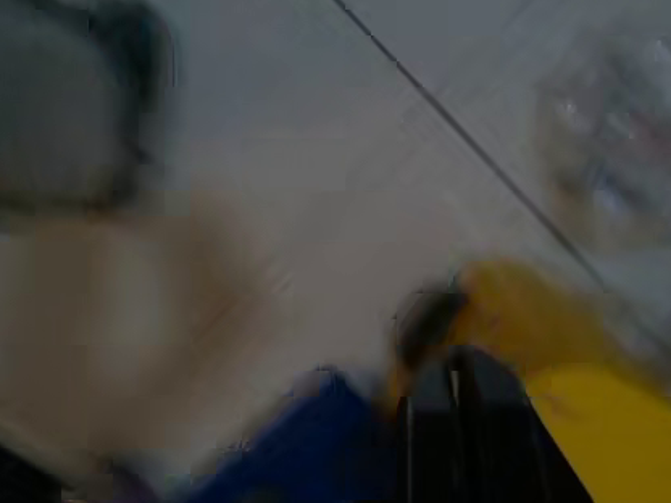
> how far apart point 583,89 and point 460,155
Use centimetres. Number only.
13.7
> how far apart point 562,410 and point 605,0
Use centimetres. Number only.
39.1
> how far apart point 641,157 and point 454,174
Use centimetres. Number only.
19.2
> Could you estimate how far point 583,89 is from the camera? Use centimetres. Number only.
62.8
> Please report the distance between the lens and point 562,410. Use centimetres. Number only.
45.3
> I want the depth gap: how far behind point 444,421 is point 460,155? Use centimetres. Number only.
57.0
